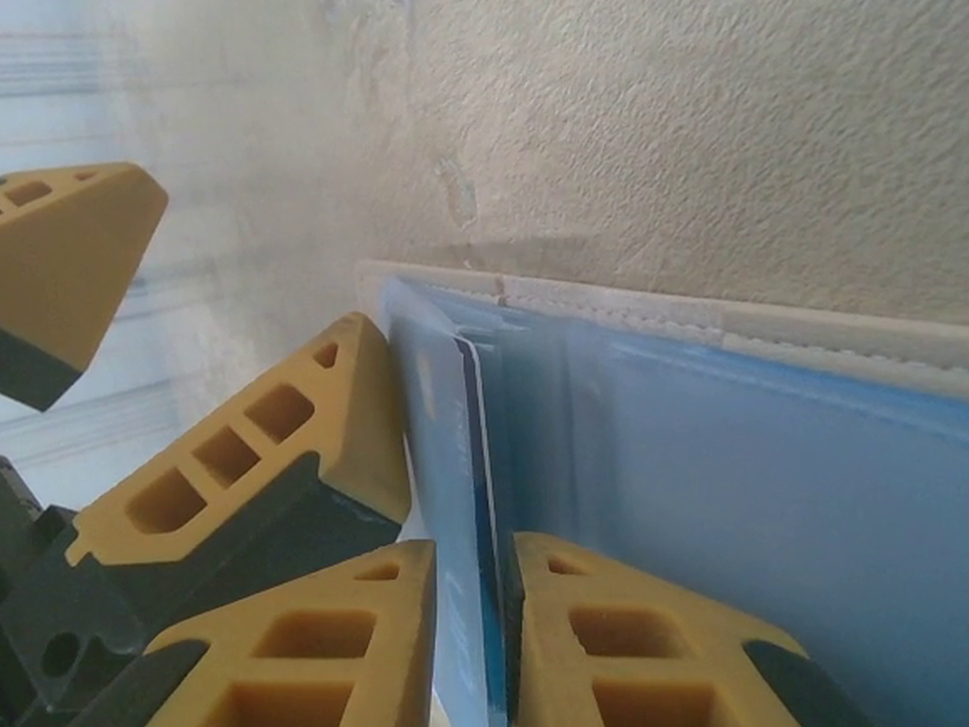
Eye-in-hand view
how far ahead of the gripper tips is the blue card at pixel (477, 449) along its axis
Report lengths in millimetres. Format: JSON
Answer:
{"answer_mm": 23}
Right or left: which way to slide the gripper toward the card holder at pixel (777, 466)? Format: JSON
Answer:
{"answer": "right"}
